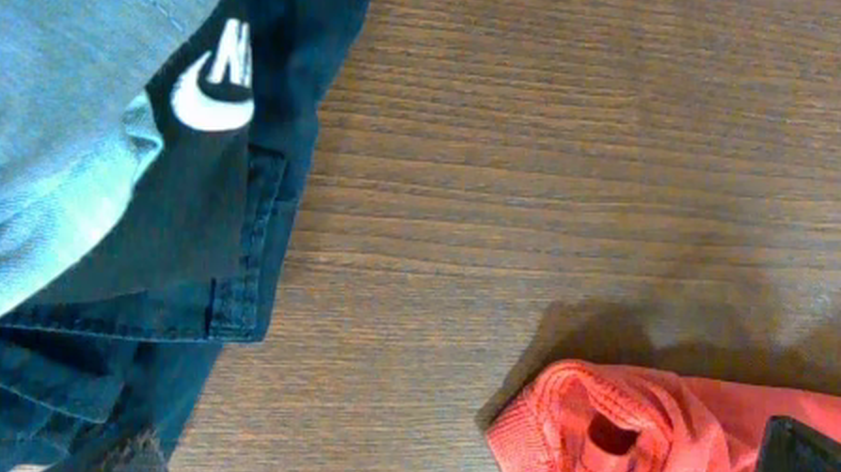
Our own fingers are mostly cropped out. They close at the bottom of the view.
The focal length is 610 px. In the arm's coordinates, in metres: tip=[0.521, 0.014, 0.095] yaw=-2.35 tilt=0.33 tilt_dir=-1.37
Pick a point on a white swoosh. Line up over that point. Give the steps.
White swoosh: pixel (207, 113)
Spot straight below the gripper: (402, 285)
Error right in the picture ≈ -0.045 m
Error up in the picture ≈ 0.051 m
Picture right, in the arm's axes = (cos(yaw), sin(yaw)) = (cos(-2.35), sin(-2.35)) = (-0.703, -0.711)
Picture up, in the arm's axes = (-sin(yaw), cos(yaw)) = (0.711, -0.703)
Move = error right × picture right + error up × picture up = -0.045 × (-0.703, -0.711) + 0.051 × (0.711, -0.703) = (0.068, -0.004) m
Target = tip + move = (0.521, 0.014) + (0.068, -0.004) = (0.589, 0.010) m
Length of the move = √(0.068² + (-0.004)²) = 0.068 m
Lined up before moving (within 0.02 m)? 0.068 ≥ 0.02, so no
